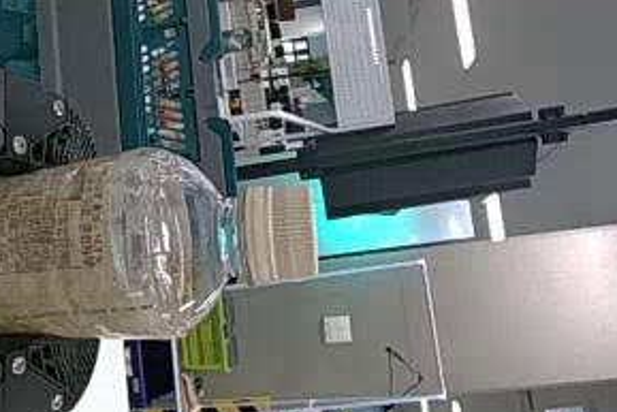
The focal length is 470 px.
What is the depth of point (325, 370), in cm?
220.8
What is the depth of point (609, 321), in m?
2.04
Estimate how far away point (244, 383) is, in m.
2.26
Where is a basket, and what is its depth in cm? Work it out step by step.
Location: (167, 60)
Endpoints: (118, 83), (190, 76)
Size in pixels = sqrt((190 - 118)^2 + (83 - 76)^2) = 72 px
Physical size: about 9.3 cm
Depth = focal length * physical size / size in pixels = 470 * 9.3 / 72 = 60.7 cm
